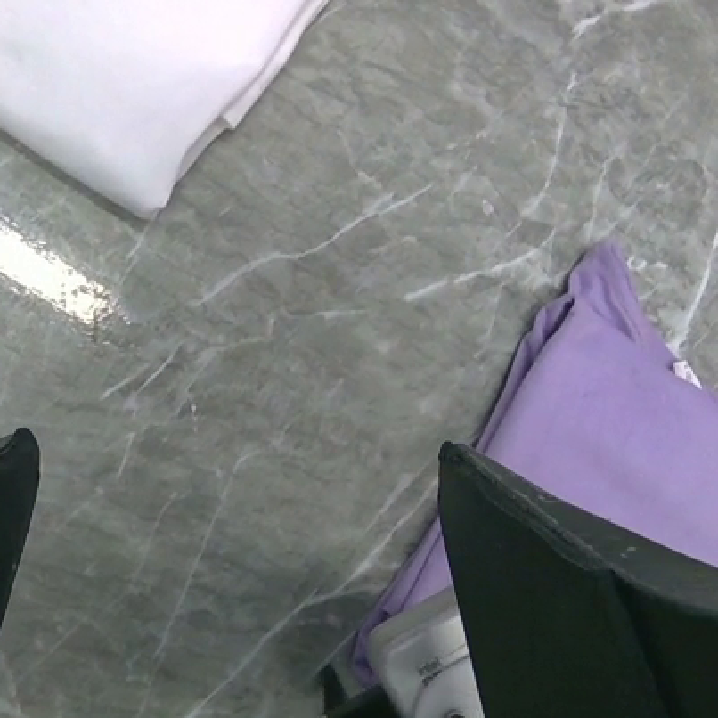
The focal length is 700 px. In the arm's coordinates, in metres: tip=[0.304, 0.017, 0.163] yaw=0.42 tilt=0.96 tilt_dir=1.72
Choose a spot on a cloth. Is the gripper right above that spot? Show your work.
Cloth: at (113, 54)
Where the gripper would land: (122, 422)
Offset right in the image ≈ -0.011 m
Offset up in the image ≈ 0.141 m
Image right, in the arm's axes = (cos(yaw), sin(yaw)) = (cos(0.42), sin(0.42)) = (0.913, 0.408)
Image up, in the arm's axes = (-sin(yaw), cos(yaw)) = (-0.408, 0.913)
Move = offset right * image right + offset up * image up = -0.011 * (0.913, 0.408) + 0.141 * (-0.408, 0.913) = (-0.068, 0.124) m
Goal = tip + move = (0.304, 0.017) + (-0.068, 0.124) = (0.236, 0.141) m
Distance to move = sqrt((-0.068)^2 + 0.124^2) = 0.141 m
Lined up (within 0.02 m)? 0.141 >= 0.02, so no
